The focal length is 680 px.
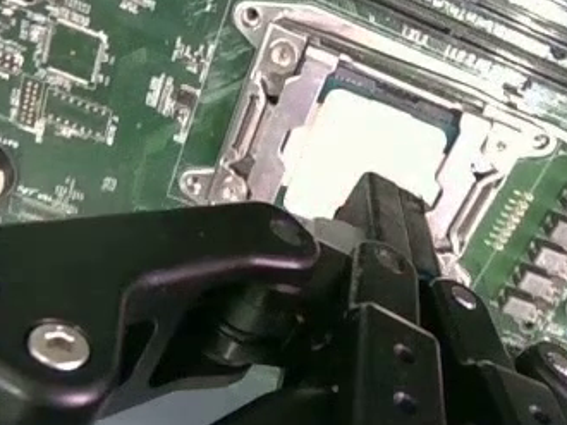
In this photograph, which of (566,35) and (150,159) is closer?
(566,35)

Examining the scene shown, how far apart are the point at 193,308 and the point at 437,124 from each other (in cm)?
12.3

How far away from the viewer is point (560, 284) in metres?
0.230

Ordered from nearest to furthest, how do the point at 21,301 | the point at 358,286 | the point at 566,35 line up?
the point at 21,301, the point at 358,286, the point at 566,35

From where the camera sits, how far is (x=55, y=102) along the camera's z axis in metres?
0.221

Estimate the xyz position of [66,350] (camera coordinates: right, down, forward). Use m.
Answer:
(-0.022, 0.014, 0.071)

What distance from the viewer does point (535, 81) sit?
0.652 ft

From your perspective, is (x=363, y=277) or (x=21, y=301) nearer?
(x=21, y=301)

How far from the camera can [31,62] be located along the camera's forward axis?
0.215m

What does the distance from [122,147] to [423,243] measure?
4.75 inches

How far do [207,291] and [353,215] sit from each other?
5.2 centimetres

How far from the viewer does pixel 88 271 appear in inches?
3.28

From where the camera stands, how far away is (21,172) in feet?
0.763

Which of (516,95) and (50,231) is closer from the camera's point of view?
(50,231)

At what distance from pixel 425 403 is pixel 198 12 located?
15.2 cm

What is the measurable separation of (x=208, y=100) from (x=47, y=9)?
53 millimetres

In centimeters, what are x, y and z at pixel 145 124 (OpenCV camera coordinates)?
(-4.3, -2.7, 22.0)

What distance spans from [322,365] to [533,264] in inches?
5.84

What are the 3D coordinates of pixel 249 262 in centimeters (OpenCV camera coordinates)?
(-0.5, 0.7, 10.0)

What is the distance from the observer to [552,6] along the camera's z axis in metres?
0.189

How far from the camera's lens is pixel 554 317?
236 millimetres

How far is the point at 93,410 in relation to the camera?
0.069 metres

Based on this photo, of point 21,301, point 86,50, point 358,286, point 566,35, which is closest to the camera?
point 21,301
